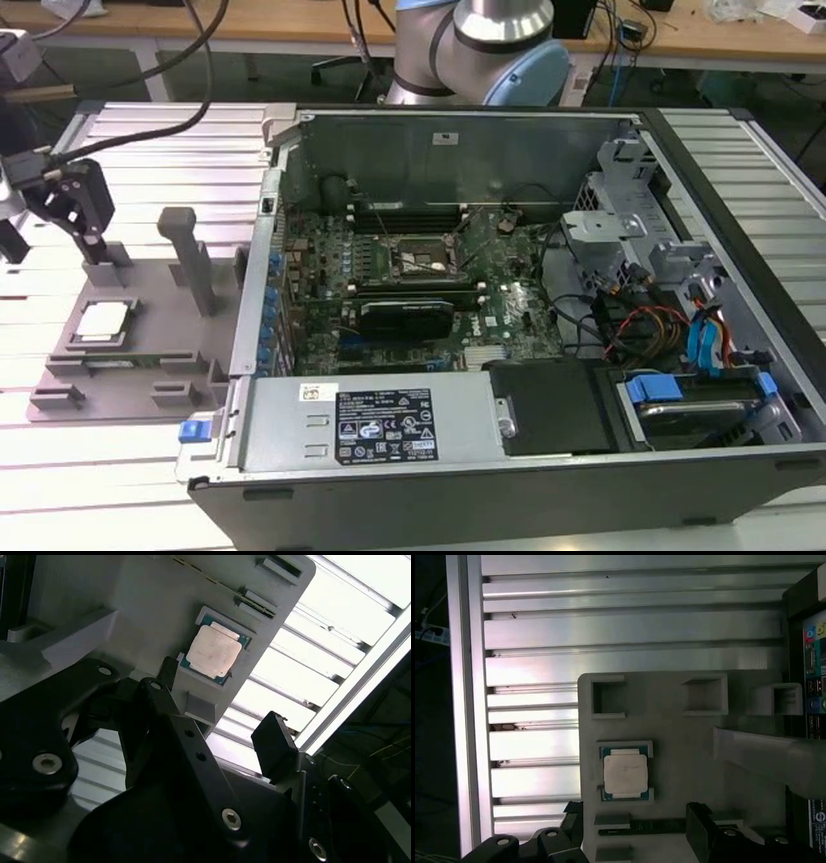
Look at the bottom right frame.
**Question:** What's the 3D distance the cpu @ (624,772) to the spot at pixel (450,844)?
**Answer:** That's roughly 120.1cm.

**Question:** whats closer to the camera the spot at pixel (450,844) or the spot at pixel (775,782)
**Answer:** It looks like the spot at pixel (775,782) is nearer.

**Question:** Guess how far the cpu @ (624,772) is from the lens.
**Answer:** It's roughly 25.0cm from the lens.

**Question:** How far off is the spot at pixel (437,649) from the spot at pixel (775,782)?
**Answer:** My estimate is 123.6cm.

